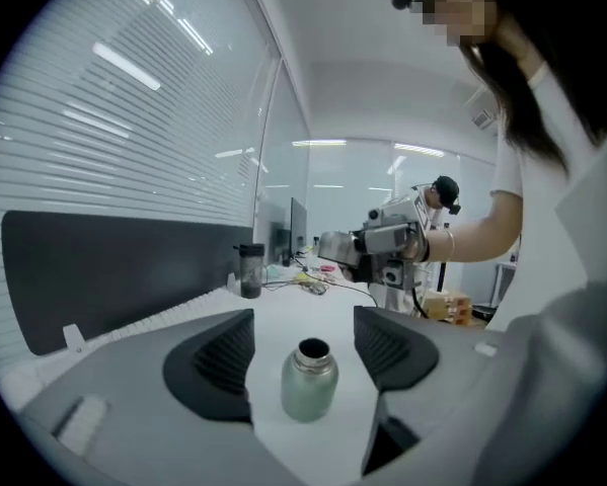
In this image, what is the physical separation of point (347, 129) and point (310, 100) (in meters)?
0.595

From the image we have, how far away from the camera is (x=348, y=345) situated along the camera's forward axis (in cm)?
30.8

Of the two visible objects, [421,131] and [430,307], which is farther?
[421,131]

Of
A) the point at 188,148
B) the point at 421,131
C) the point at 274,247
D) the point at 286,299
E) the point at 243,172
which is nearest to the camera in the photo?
the point at 188,148

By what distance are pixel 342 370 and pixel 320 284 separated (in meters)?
0.440

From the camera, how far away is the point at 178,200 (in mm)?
352

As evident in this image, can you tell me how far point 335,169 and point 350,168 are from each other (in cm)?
18.6

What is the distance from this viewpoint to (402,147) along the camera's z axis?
1667mm

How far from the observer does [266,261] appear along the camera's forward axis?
0.941m

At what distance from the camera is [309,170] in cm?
190.0

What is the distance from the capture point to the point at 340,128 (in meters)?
1.669

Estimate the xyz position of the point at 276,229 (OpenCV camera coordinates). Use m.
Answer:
(-0.195, -0.097, 1.071)

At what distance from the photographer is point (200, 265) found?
0.413 meters

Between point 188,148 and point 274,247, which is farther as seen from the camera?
point 274,247

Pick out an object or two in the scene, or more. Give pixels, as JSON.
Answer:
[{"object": "bottle", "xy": [309, 386]}]

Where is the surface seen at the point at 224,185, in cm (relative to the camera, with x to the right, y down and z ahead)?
(-30.9, -22.3, 53.1)

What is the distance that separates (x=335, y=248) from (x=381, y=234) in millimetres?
52

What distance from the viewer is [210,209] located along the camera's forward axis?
1.569 ft
